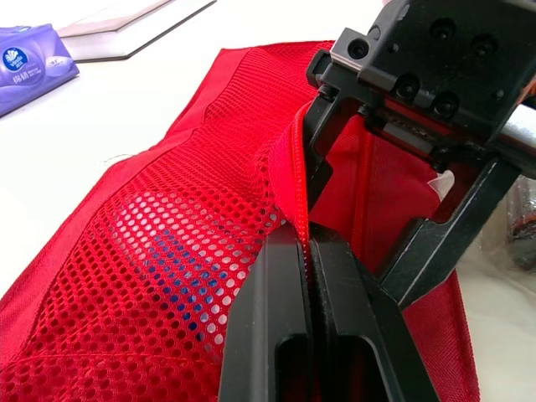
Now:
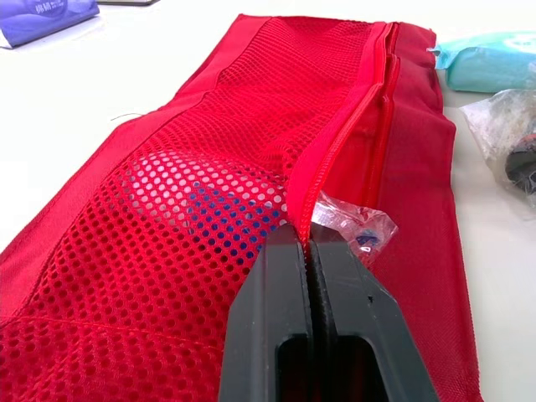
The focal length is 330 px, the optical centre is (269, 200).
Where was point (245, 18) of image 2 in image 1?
[227, 52]
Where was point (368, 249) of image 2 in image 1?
hidden
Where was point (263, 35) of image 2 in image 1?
[245, 66]
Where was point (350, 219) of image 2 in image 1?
hidden
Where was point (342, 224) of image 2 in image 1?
hidden
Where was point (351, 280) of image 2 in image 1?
on the gripper
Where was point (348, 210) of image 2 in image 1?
hidden
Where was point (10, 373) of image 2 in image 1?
out of view
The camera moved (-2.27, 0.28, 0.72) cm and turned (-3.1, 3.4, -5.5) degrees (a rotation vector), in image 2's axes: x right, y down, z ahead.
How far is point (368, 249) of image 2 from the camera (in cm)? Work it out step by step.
In image 1: hidden, so can't triangulate
Depth: about 12.2 cm
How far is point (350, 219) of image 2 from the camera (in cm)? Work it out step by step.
In image 1: hidden, so can't triangulate
Depth: about 12.1 cm
